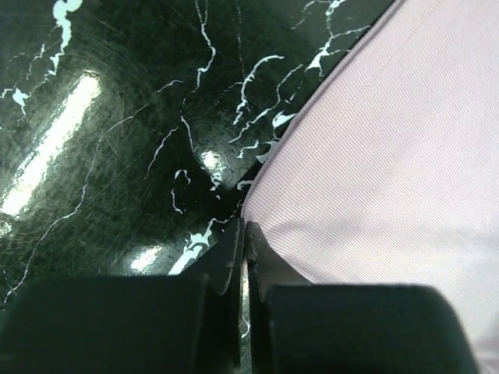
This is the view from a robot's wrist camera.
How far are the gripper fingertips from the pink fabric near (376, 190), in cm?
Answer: About 9.2 centimeters
